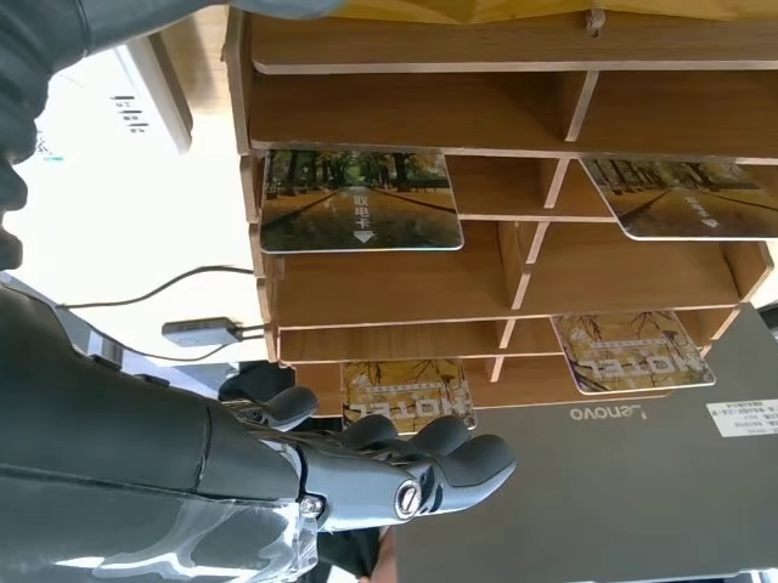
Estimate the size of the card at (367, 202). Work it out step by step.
True size ≈ 5.3 cm
Opposite edges: (261, 202), (454, 202)
Size in pixels = 454 − 261 = 193 px
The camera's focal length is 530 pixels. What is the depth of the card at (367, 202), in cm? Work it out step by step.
Depth = focal length × true size ÷ size in pixels = 530 × 5.3 ÷ 193 = 14.6 cm
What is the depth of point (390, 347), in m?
0.228
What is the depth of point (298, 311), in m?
0.209
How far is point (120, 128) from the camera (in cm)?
21.8
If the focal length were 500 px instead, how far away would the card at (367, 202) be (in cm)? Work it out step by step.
Depth = focal length × true size ÷ size in pixels = 500 × 5.3 ÷ 193 = 13.7 cm
